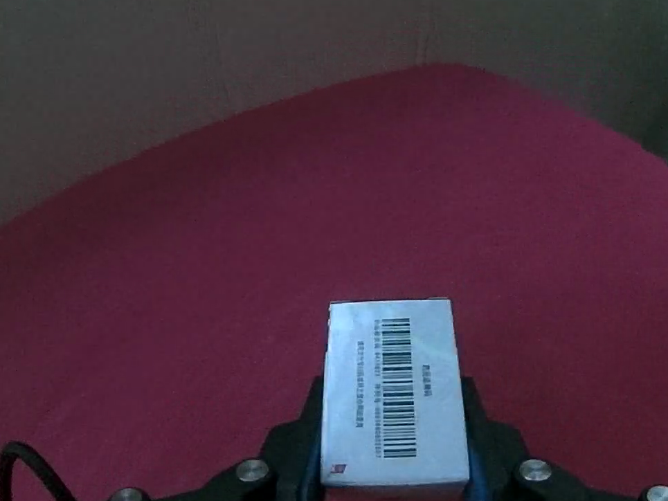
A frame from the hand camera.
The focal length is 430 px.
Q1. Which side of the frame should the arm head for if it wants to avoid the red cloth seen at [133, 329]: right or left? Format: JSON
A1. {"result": "right"}

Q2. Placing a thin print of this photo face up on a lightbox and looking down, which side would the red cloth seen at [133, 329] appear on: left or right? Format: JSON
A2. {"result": "left"}

